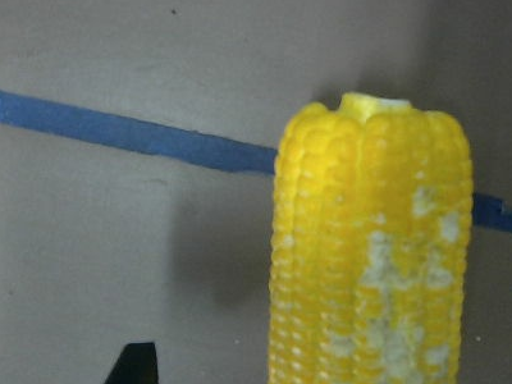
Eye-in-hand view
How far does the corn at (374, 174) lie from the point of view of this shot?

Roughly 13.9 cm.

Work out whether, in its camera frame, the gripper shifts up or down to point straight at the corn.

Head up to aim at the corn.

